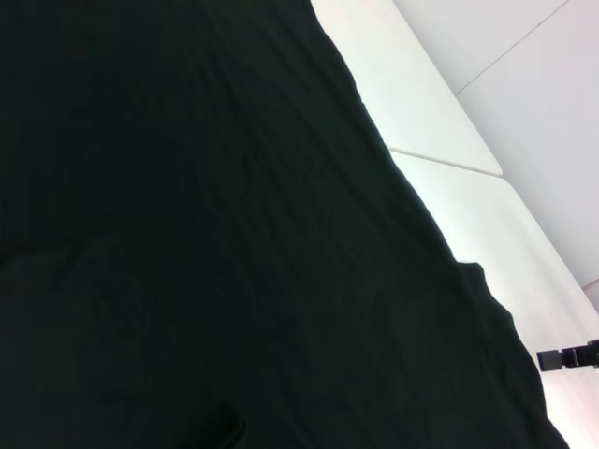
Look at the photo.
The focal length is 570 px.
What's the range from the camera to point (474, 262)?
Answer: Around 57.4 cm.
closer to camera: point (124, 120) or point (128, 319)?
Answer: Point (128, 319), it seems.
checking depth order, point (228, 407) or point (226, 272) nearer the camera?
Answer: Point (228, 407) is the nearer one.
Find the distance between point (276, 126) and the camera.
Answer: Approximately 47.9 cm.
